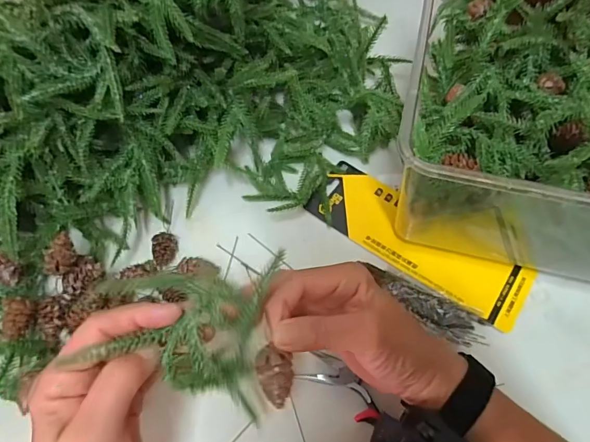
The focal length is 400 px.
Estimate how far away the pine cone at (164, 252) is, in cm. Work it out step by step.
Edges: (162, 231), (162, 267)
True size ≈ 3.5 cm
Apparent size = 267 - 231 = 36 px
Distance = focal length * true size / apparent size = 400 * 3.5 / 36 = 38.9 cm
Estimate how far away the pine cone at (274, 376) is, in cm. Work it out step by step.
Edges: (271, 343), (277, 408)
True size ≈ 3.9 cm
Apparent size = sqrt((277 - 271)^2 + (408 - 343)^2) = 65 px
Distance = focal length * true size / apparent size = 400 * 3.9 / 65 = 24.0 cm
